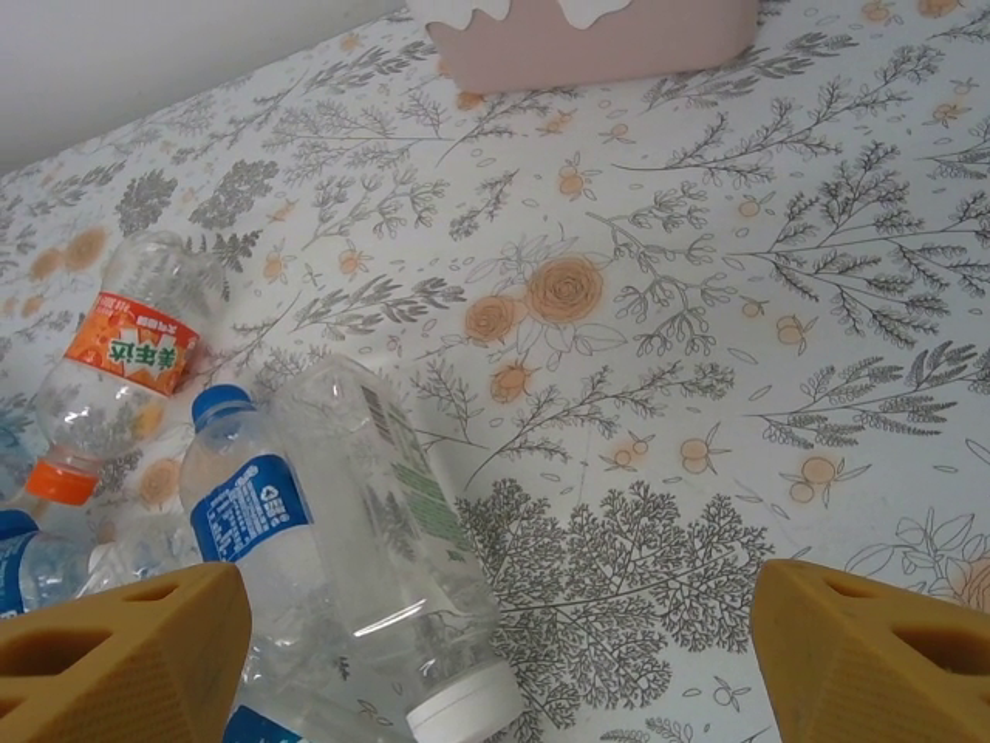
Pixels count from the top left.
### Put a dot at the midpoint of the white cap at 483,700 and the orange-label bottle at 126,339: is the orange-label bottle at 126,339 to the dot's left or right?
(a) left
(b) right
a

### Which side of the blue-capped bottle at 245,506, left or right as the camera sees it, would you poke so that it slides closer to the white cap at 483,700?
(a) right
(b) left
b

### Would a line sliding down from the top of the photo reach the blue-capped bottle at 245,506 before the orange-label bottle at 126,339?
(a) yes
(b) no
b

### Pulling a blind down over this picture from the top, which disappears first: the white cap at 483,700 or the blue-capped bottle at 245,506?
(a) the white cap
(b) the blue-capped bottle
b

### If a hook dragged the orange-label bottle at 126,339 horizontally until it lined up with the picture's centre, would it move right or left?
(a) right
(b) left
a

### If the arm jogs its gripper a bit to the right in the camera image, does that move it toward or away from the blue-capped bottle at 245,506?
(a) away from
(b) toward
a

